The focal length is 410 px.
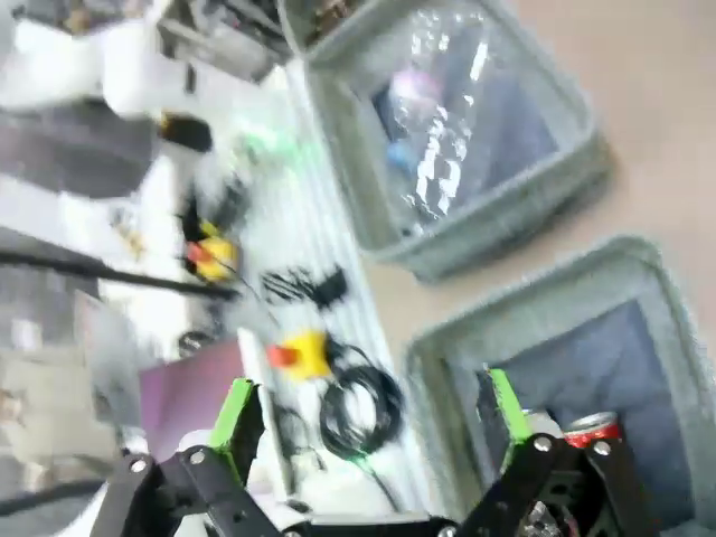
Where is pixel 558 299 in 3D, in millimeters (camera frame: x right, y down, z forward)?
(167, 19, 309)

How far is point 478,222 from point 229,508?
0.866ft

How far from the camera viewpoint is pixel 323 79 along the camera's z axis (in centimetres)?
45.3

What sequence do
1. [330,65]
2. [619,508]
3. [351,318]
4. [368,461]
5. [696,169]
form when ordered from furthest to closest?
[351,318] > [368,461] > [330,65] > [696,169] > [619,508]

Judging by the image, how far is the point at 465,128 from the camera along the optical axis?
0.40 metres

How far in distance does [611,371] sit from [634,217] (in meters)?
0.13

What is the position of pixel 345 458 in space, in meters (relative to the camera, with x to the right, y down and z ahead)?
(-0.022, 0.286, 0.595)

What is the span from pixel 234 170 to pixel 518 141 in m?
0.68

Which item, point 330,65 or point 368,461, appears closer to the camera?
point 330,65

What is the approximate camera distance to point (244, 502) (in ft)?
0.26

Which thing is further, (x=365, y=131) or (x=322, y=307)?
(x=322, y=307)

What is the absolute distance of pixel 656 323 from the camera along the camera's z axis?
250 millimetres

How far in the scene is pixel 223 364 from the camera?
0.77 meters

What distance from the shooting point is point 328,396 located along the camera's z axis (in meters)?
0.65

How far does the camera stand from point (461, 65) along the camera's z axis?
395 mm

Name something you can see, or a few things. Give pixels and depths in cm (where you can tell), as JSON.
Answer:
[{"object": "red can", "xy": [582, 425]}, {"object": "basket", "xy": [448, 347], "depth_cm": 36.9}]

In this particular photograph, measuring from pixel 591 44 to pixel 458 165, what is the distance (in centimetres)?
20.0

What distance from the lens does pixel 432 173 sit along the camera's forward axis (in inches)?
16.29
